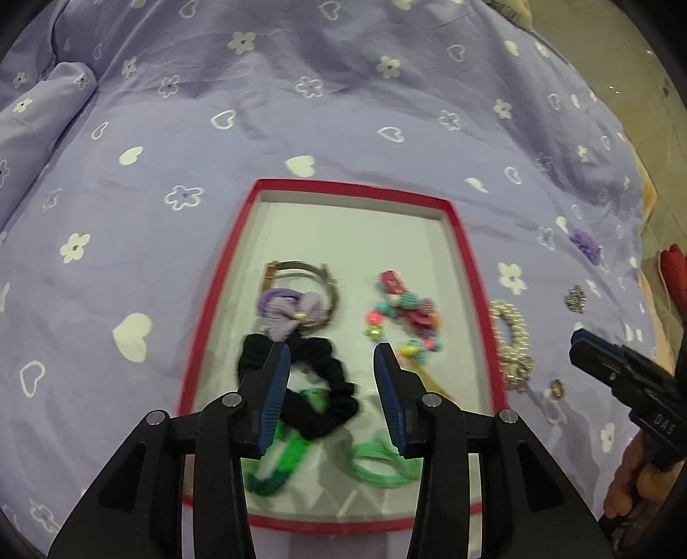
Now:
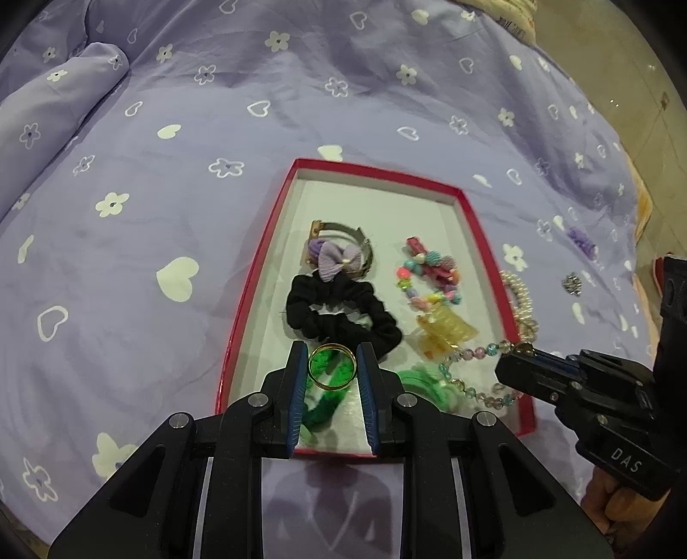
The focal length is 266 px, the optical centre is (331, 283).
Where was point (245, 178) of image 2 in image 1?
[202, 209]
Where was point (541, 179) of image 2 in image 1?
[543, 175]
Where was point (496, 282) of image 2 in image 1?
[484, 319]
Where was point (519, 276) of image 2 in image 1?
[514, 304]
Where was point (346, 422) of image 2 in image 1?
[302, 489]
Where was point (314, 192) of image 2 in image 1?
[279, 217]
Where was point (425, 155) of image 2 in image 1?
[410, 160]
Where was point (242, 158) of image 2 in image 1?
[202, 182]
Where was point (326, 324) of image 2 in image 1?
hidden
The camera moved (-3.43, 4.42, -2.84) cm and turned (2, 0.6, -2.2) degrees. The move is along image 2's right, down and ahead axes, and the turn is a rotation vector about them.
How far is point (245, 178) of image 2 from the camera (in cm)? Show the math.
In image 1: (202, 209)
Lens distortion: too large to triangulate
Estimated depth ≈ 26.7 cm
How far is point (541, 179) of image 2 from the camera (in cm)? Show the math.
In image 1: (543, 175)
Lens distortion: too large to triangulate
Estimated depth ≈ 43.3 cm
